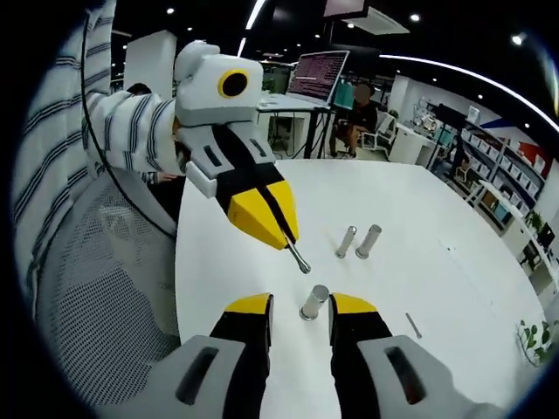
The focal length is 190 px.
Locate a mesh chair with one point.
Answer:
(97, 289)

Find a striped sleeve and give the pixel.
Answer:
[132,131]

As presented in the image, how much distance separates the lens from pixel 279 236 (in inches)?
4.70

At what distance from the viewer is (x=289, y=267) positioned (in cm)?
27.5

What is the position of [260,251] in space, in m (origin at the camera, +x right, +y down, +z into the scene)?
(-0.050, 0.061, 0.291)

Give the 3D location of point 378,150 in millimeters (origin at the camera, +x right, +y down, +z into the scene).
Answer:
(1838, -1343, 3475)

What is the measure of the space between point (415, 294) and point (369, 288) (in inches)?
3.79

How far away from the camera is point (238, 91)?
0.411ft

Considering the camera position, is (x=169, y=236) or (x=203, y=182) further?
(x=169, y=236)

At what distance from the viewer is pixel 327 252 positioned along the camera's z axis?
30.9cm

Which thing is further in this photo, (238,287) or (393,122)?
(393,122)

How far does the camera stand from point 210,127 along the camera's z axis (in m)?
0.14

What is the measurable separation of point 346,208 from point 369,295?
220 millimetres

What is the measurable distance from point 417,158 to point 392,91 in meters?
3.05

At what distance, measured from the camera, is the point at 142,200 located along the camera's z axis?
226mm

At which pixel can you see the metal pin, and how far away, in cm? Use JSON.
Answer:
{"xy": [314, 302], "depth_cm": 18.1}

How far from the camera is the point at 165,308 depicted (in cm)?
20.0

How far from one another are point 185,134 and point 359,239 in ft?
1.08

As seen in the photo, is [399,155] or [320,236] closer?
[320,236]

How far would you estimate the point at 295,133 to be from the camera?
2.13m
